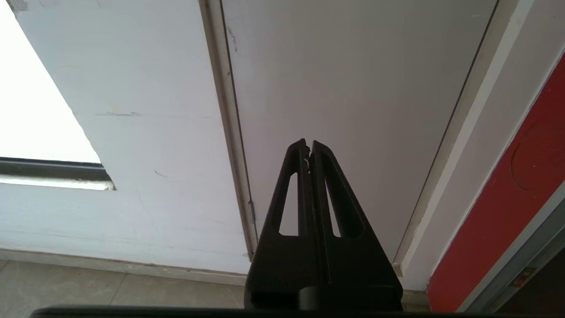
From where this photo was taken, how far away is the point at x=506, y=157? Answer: approximately 64 cm
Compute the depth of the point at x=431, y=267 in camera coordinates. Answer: approximately 96 cm
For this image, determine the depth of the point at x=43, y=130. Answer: approximately 88 cm
